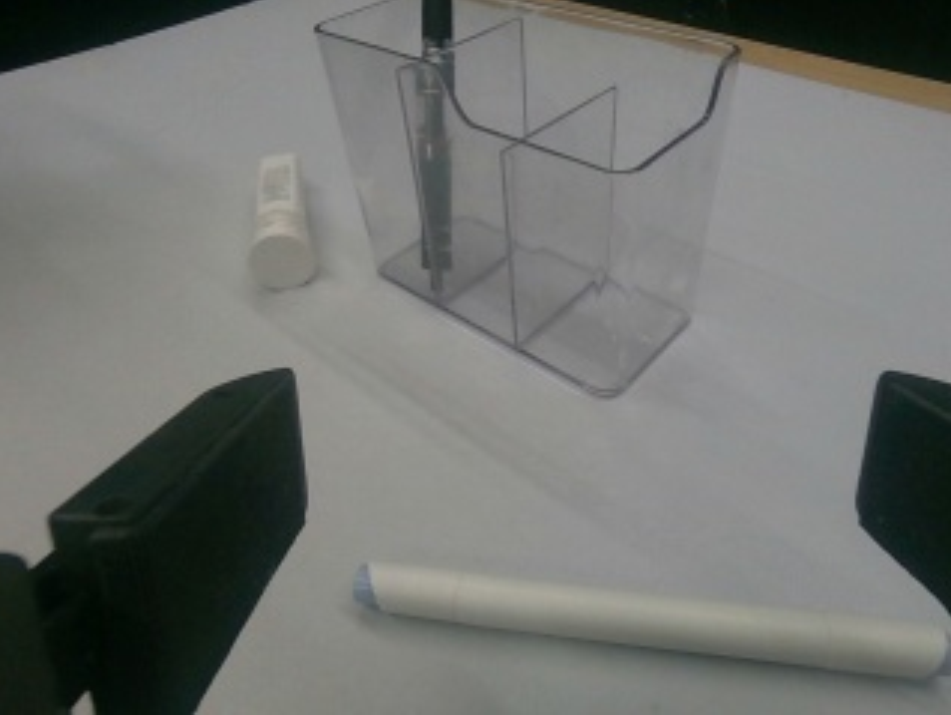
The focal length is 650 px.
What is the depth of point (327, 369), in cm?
24.4
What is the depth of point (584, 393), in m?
0.23
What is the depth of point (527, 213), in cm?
19.6
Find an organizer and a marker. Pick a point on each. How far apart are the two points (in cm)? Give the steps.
Organizer: pixel (548, 189), depth: about 18.5 cm
Marker: pixel (653, 617), depth: about 15.9 cm
Gap in the image plane: about 11.4 cm
Depth gap = 18.5 - 15.9 = 2.6 cm
Straight-line distance = sqrt(gap in the image plane^2 + depth gap^2) = sqrt(11.4^2 + 2.6^2) = 11.7 cm
